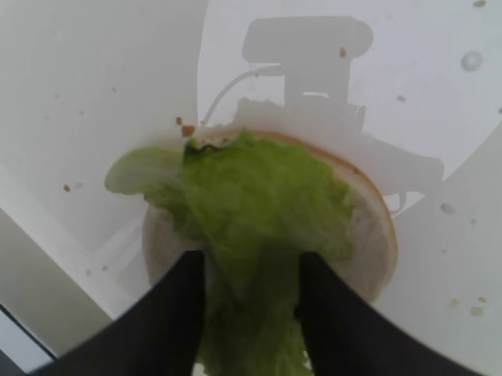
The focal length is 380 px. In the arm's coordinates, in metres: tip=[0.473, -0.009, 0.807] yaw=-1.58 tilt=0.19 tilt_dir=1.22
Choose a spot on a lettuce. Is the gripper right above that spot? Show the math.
Lettuce: pixel (260, 203)
Spot straight below the gripper: (252, 282)
Error right in the image ≈ 0.002 m
Error up in the image ≈ 0.027 m
Image right, in the arm's axes = (cos(yaw), sin(yaw)) = (cos(-1.58), sin(-1.58)) = (-0.009, -1.000)
Image up, in the arm's axes = (-sin(yaw), cos(yaw)) = (1.000, -0.009)
Move = error right * image right + error up * image up = 0.002 * (-0.009, -1.000) + 0.027 * (1.000, -0.009) = (0.027, -0.002) m
Goal = tip + move = (0.473, -0.009) + (0.027, -0.002) = (0.500, -0.011) m
Distance to move = sqrt(0.027^2 + (-0.002)^2) = 0.027 m
Lined up (within 0.02 m)? 0.027 >= 0.02, so no
